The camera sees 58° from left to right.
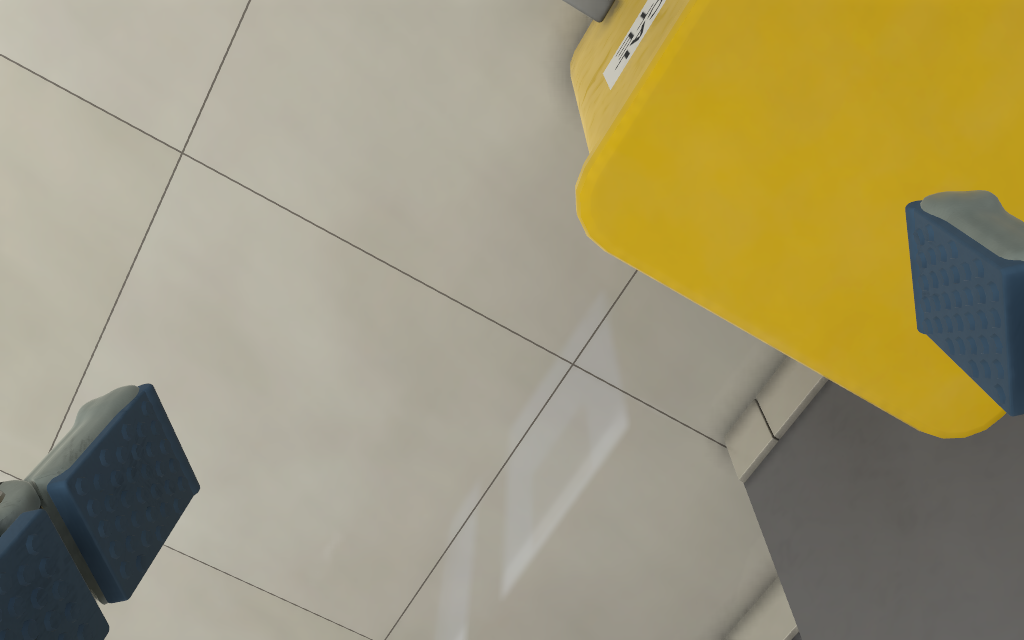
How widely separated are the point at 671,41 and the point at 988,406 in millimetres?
332

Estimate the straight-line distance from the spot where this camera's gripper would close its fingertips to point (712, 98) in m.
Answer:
0.42

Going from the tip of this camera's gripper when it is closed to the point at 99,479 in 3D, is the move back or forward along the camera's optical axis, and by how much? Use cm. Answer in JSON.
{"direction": "back", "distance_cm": 2.0}

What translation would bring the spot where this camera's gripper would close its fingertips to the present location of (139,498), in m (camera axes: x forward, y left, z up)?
(-0.009, 0.067, -0.025)

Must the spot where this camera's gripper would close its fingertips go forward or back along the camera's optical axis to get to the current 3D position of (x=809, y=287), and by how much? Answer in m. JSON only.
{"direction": "forward", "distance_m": 0.427}

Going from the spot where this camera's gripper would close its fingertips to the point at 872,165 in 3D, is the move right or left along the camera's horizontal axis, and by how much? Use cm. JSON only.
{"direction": "right", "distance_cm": 21.8}

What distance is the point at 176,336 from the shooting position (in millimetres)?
1315

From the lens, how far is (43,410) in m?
1.37

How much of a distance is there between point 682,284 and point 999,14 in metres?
0.24

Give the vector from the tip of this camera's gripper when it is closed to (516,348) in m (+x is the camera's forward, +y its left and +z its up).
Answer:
(1.141, -0.004, -0.034)

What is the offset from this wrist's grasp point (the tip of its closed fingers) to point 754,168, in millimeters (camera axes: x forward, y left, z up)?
(397, -146, 99)

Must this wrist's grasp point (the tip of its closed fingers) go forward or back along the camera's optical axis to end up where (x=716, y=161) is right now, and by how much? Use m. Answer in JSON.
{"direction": "forward", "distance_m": 0.396}

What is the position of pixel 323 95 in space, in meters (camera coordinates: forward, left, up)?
(1.176, 0.240, 0.286)

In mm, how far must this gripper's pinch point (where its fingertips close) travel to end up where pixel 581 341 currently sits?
1139

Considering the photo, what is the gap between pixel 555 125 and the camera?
1185mm

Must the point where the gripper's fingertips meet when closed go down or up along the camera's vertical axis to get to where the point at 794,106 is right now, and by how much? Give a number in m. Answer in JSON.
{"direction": "up", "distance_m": 0.134}

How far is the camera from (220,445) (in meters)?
1.39

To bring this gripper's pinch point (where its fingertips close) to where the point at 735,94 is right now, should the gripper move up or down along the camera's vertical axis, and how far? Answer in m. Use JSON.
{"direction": "up", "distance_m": 0.141}

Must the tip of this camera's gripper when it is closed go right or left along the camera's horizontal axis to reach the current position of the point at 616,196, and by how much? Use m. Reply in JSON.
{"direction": "right", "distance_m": 0.062}

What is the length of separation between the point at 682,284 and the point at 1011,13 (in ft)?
0.80
